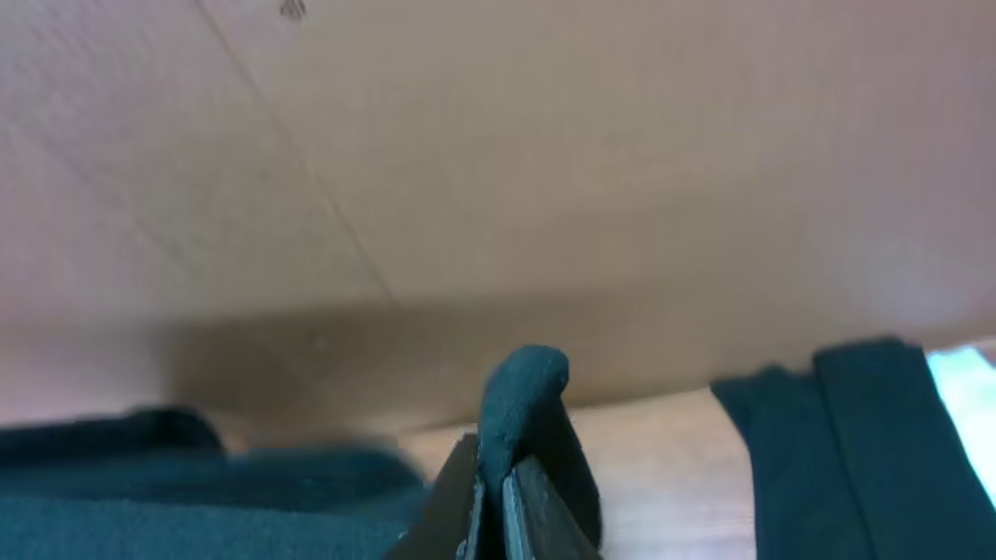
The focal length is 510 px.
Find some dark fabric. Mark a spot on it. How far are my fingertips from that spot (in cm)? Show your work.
Where the fingertips would meet: at (492, 463), depth ≈ 9.5 cm
Dark fabric: at (869, 492), depth ≈ 49.8 cm
Ahead = object depth − fingertip depth = 49.8 − 9.5 = 40.3 cm
Right of the fingertips ≈ 37.5 cm
Down from the fingertips ≈ 17.9 cm
Straight-line distance = √(ahead² + right² + down²) = √(40.3² + 37.5² + 17.9²) = 57.9 cm
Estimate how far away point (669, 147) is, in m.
0.38
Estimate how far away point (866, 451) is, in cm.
52.4
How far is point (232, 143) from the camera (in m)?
0.35
